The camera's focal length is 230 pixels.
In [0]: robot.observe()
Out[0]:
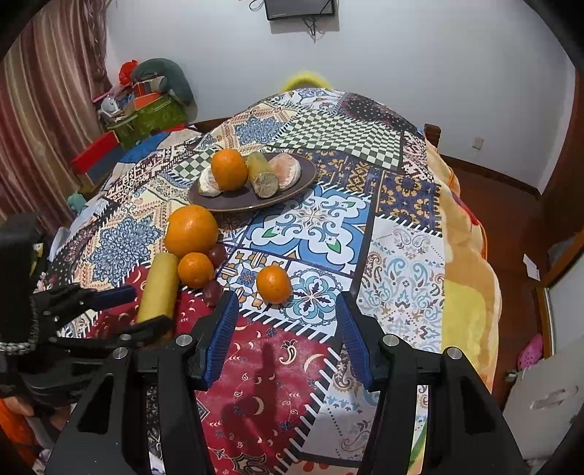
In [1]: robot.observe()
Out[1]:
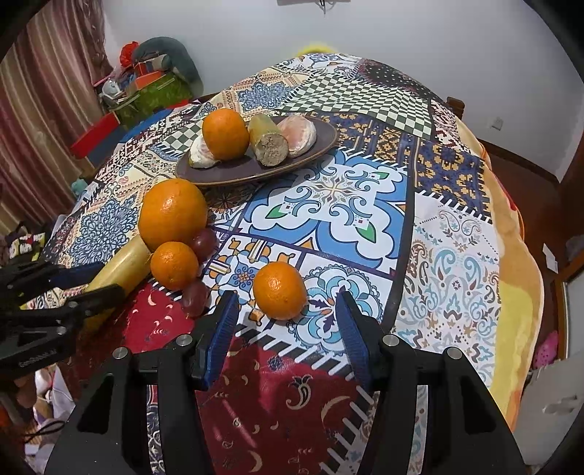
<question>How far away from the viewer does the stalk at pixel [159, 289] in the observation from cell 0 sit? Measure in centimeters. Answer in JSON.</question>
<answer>{"answer_cm": 18.5}</answer>
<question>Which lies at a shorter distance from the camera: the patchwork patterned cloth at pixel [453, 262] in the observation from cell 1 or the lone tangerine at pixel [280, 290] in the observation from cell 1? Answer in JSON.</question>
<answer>{"answer": "lone tangerine"}</answer>
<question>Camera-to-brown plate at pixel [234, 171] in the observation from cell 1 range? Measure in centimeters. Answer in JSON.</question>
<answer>{"answer_cm": 23.1}</answer>
